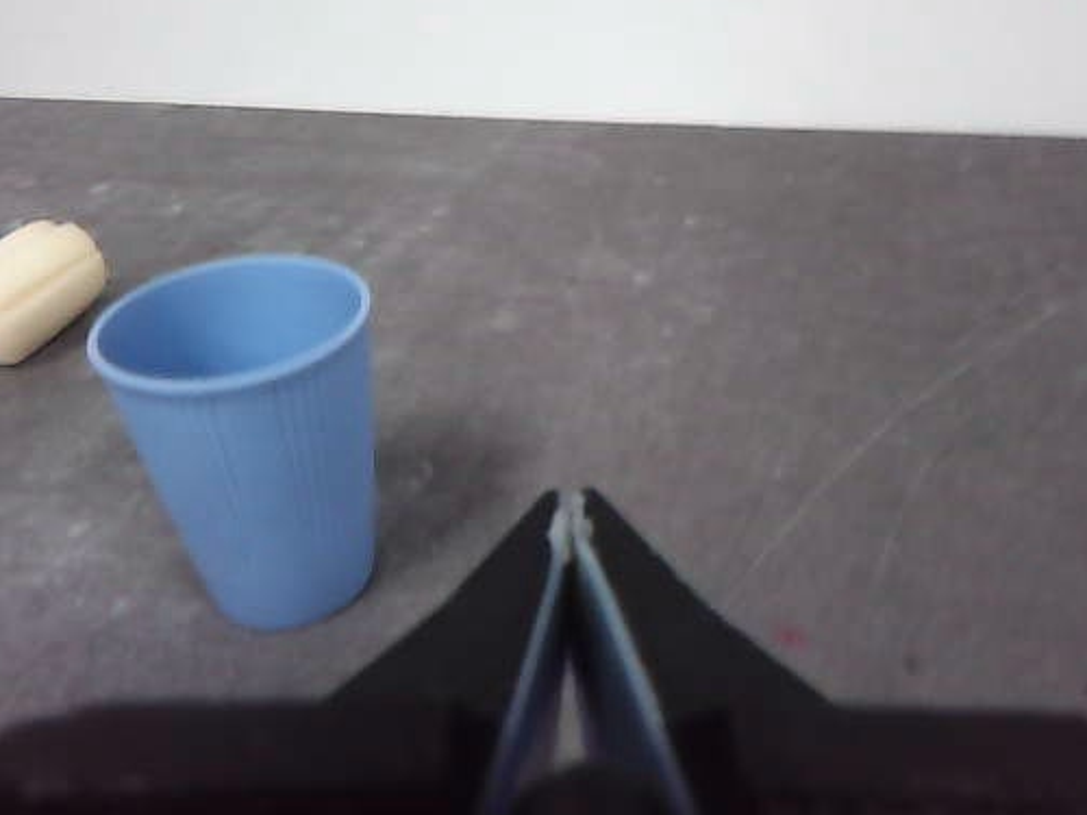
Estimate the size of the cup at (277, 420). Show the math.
Physical size ≈ 11.9 cm
Edge pixels: (199, 266), (362, 586)
Size in the image = √((362 - 199)² + (586 - 266)²) = 359 px
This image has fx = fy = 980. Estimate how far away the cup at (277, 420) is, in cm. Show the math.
Depth = focal length × physical size / size in the image = 980 × 11.9 / 359 = 32.5 cm
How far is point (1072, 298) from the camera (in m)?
0.499
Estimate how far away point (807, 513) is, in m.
0.367
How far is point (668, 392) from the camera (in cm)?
44.3
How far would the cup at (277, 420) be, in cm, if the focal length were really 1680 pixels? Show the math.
Depth = focal length × physical size / size in the image = 1680 × 11.9 / 359 = 55.7 cm
